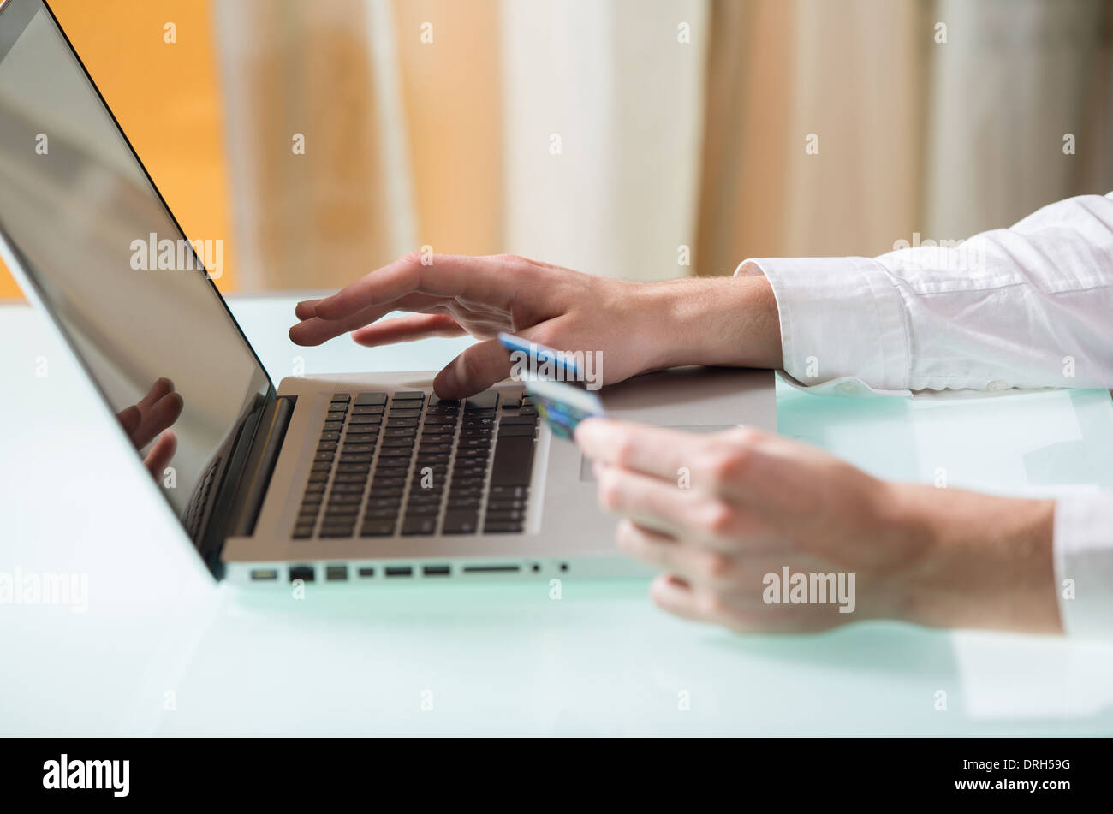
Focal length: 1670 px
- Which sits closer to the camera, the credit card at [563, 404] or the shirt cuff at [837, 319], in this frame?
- The credit card.
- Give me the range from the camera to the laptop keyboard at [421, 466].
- ~75.5 centimeters.
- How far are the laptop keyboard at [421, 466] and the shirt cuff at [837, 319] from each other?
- ~23.2 centimeters.
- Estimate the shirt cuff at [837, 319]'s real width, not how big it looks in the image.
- ~10.0 centimeters.
